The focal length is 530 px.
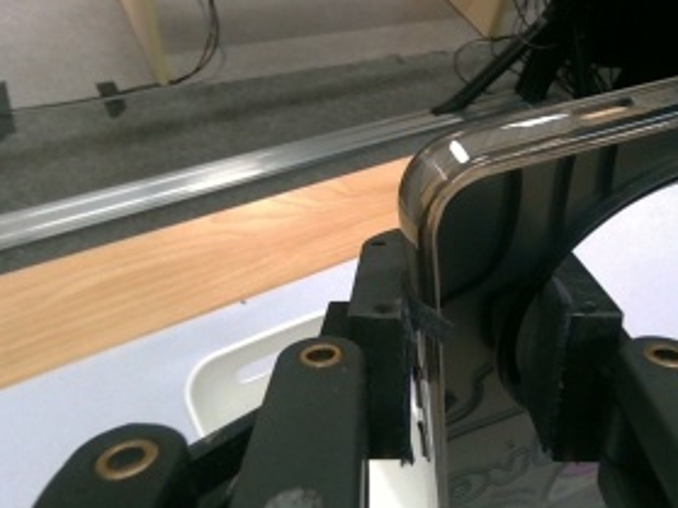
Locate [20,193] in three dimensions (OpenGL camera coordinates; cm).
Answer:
(-73.7, 14.1, -133.6)

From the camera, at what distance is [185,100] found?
1.583m

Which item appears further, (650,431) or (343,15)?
(343,15)

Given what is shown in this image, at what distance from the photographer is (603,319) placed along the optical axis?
0.072m

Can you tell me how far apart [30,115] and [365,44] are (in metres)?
1.026

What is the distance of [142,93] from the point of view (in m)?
1.585

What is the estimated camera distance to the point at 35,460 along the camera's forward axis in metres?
0.329

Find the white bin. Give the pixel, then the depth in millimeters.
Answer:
[241, 370], 361 millimeters

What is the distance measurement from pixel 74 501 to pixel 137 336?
0.363m

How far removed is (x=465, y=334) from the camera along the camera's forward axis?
86mm

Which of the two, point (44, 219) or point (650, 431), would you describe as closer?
point (650, 431)

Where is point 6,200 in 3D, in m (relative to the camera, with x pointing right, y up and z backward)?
(-0.759, 0.122, -1.319)

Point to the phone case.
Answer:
[630, 147]

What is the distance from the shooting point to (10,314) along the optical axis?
0.402 meters

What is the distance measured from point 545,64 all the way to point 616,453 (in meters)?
1.753

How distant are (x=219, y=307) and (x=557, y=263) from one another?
1.187 feet

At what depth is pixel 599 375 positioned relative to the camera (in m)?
0.075

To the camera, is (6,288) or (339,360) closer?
(339,360)

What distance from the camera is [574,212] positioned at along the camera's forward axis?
78 millimetres
